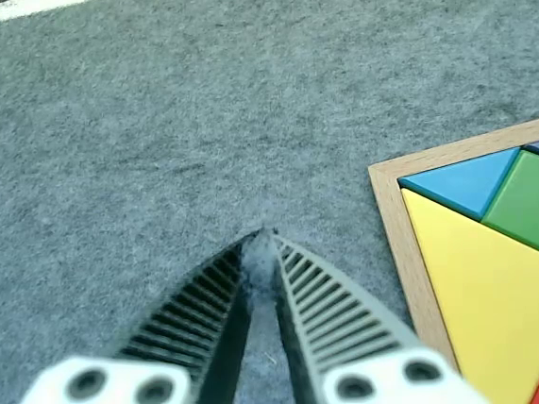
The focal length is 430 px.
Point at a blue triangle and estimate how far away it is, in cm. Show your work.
Pixel: (464, 186)
Edge pixels: (458, 163), (473, 218)
Apparent size = sqrt((473 - 458)^2 + (218 - 163)^2) = 57 px
Actual size ≈ 2.3 cm
Depth = focal length * actual size / apparent size = 430 * 2.3 / 57 = 17.4 cm
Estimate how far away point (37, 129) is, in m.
0.270
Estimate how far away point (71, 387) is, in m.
0.074
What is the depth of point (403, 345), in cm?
8.3
